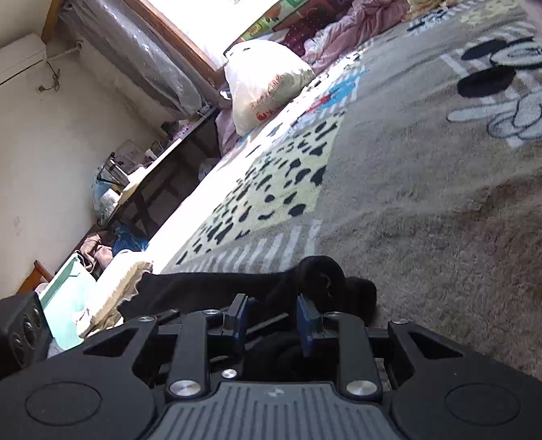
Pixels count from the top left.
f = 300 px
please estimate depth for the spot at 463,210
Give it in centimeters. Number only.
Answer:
14.2
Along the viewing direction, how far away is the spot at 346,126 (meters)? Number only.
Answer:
0.366
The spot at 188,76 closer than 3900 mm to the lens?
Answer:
yep
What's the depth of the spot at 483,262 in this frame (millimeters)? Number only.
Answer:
113
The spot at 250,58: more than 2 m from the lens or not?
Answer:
nope
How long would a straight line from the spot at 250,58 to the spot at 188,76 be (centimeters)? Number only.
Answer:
90.0
